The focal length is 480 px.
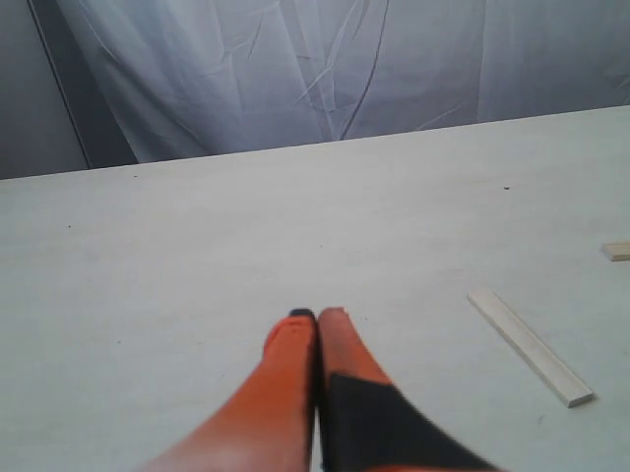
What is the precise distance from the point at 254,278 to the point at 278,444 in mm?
378

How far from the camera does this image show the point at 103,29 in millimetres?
790

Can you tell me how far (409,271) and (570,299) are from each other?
0.126m

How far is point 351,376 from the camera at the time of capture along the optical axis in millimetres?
85

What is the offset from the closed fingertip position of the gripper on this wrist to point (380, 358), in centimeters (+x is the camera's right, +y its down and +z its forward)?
(4.6, 7.1, 22.7)

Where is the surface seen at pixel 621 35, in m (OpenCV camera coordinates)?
(0.490, -0.284, 0.777)

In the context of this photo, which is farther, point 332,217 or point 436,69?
point 436,69

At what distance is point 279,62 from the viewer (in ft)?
2.531

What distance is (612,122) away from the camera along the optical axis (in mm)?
675

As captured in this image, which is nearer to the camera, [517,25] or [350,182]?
[350,182]

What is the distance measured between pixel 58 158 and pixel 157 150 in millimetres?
203

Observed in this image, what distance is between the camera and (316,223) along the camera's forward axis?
1.672 feet

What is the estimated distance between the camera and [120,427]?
1.042 ft

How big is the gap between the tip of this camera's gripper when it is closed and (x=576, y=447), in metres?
0.239

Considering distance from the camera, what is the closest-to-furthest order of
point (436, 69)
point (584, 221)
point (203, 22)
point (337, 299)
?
1. point (337, 299)
2. point (584, 221)
3. point (203, 22)
4. point (436, 69)

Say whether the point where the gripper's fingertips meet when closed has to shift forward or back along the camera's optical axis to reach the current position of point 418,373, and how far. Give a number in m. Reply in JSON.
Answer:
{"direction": "forward", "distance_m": 0.213}

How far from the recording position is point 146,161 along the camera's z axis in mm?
1006

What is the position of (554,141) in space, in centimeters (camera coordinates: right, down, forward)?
(31.4, -9.5, 63.6)

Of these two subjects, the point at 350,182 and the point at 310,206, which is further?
the point at 350,182

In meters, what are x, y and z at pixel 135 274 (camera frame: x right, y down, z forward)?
(-0.168, 0.057, 0.459)

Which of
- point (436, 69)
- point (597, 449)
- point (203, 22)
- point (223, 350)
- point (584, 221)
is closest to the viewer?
point (597, 449)

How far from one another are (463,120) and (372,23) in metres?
0.235

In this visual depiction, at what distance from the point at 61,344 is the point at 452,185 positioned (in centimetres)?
41.9

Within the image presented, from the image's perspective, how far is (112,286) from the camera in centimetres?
44.7

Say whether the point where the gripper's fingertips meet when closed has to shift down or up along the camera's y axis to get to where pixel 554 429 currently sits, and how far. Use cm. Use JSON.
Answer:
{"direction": "down", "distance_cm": 9.5}

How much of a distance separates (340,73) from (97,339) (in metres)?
0.556

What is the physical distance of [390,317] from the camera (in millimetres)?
380
